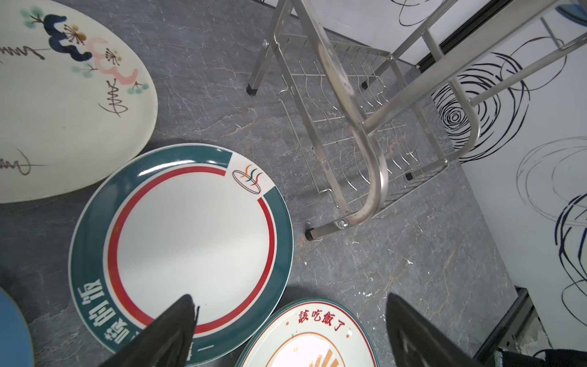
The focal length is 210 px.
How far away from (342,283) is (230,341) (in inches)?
6.63

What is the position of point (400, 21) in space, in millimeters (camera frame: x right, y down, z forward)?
(308, -434, 578)

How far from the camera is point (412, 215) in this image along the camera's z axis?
1.423 ft

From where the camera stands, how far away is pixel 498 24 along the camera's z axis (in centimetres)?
10.5

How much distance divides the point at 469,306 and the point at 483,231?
0.242 m

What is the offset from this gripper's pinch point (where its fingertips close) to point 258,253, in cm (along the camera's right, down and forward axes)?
(-3.9, 2.4, 15.1)

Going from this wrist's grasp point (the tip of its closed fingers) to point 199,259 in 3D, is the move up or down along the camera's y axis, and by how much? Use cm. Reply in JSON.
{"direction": "down", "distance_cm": 2.1}

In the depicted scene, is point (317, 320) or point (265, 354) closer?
point (265, 354)

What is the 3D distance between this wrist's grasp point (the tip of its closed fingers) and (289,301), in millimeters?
181

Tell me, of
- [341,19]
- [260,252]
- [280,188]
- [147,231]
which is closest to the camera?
[147,231]

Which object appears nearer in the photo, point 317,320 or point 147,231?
point 147,231

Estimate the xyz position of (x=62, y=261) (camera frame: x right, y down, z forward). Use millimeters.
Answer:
(-194, 59, 173)

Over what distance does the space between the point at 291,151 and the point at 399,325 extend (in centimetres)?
27.2

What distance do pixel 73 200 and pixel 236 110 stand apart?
203 millimetres

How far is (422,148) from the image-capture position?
547 mm

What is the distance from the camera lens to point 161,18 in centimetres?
28.9

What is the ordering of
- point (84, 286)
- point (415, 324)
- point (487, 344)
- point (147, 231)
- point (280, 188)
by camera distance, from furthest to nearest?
point (487, 344) > point (280, 188) > point (147, 231) > point (84, 286) > point (415, 324)

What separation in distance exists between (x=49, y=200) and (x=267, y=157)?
222 millimetres

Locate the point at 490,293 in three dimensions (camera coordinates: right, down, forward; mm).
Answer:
(473, 238, 488)

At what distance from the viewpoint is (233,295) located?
22.0cm

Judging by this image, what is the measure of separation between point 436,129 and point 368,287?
549 mm

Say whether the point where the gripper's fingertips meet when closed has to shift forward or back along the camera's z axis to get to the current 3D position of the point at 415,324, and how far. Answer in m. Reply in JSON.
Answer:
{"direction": "back", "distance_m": 0.021}

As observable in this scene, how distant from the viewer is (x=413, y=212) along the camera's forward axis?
438mm

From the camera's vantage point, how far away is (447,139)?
0.649 m

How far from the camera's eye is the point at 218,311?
0.683 feet

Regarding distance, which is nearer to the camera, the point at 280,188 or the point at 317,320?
the point at 317,320

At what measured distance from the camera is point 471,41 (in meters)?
0.115
